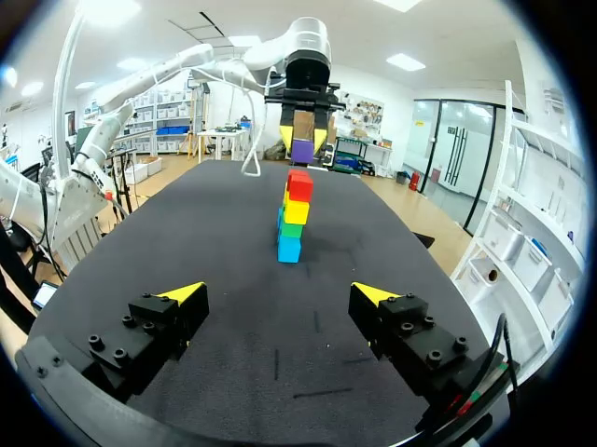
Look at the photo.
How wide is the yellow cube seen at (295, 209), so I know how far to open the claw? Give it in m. roughly 0.033 metres
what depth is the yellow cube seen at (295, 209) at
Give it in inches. 10.9 inches or so.
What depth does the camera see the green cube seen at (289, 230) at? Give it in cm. Approximately 28.8 centimetres.
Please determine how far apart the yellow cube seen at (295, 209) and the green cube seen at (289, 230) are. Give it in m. Approximately 0.033 metres.
